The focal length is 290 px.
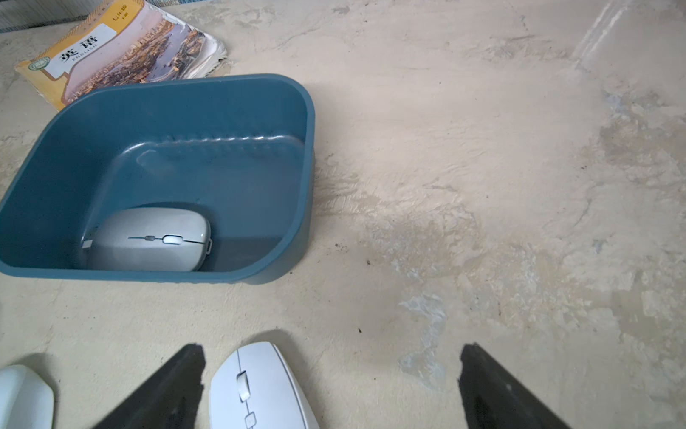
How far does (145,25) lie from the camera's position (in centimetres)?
38.4

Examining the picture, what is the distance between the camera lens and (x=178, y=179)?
283 millimetres

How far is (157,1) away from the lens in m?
0.444

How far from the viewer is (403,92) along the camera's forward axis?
0.301m

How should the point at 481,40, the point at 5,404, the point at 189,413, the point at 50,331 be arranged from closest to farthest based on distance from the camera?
the point at 189,413 → the point at 5,404 → the point at 50,331 → the point at 481,40

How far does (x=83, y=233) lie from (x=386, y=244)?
0.286 metres

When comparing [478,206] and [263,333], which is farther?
[478,206]

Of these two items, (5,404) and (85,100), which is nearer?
(5,404)

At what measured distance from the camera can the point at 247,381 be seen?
0.620 feet

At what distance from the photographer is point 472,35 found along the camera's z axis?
1.066 feet

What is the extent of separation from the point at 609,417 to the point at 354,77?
0.327 metres

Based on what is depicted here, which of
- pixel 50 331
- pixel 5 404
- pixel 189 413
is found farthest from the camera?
pixel 50 331

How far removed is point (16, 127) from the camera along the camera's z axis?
35.2cm

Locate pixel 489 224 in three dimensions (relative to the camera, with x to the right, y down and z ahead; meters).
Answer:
(0.118, 0.007, 0.238)

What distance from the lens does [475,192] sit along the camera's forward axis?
24.9 centimetres

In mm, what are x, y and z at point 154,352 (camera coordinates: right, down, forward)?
(-148, 101, 223)

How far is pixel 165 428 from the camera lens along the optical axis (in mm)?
78

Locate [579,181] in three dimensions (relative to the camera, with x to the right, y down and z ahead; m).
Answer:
(0.194, -0.026, 0.244)

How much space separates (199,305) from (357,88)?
0.252m

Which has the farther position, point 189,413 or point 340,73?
point 340,73

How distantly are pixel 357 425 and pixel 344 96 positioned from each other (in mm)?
274

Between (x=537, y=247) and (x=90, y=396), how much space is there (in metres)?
0.357

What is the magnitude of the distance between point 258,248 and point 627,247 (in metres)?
0.283
